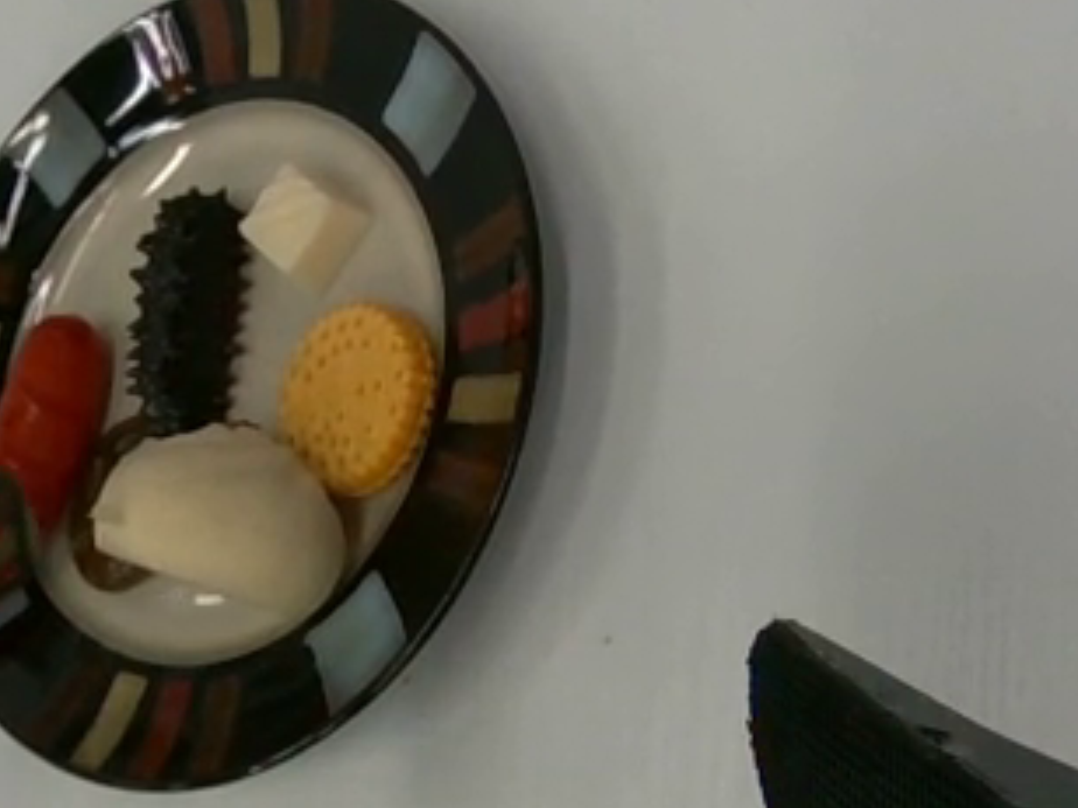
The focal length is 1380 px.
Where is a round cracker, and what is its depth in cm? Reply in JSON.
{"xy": [362, 397], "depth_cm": 33.5}
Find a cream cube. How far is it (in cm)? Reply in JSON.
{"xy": [302, 222], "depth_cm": 35.9}
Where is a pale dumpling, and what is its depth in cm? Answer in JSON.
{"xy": [215, 515], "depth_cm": 30.7}
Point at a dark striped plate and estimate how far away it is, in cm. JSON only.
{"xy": [449, 159], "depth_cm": 33.8}
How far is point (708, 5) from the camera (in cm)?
32.7
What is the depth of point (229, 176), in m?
0.393
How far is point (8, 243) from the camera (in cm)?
42.9
